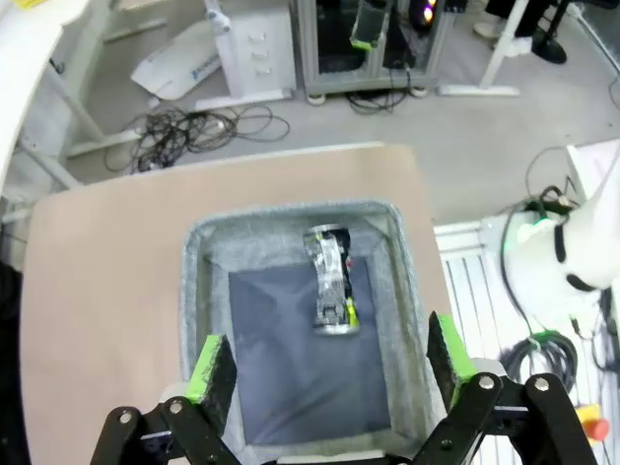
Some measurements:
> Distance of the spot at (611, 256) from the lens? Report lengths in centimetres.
30.6cm
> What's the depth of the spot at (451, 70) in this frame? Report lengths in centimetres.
166.5cm
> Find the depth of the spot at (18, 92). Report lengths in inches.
23.3in
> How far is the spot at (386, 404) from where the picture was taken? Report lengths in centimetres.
35.3cm
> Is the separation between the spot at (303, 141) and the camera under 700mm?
no
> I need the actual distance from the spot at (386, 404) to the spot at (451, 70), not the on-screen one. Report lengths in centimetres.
180.9cm
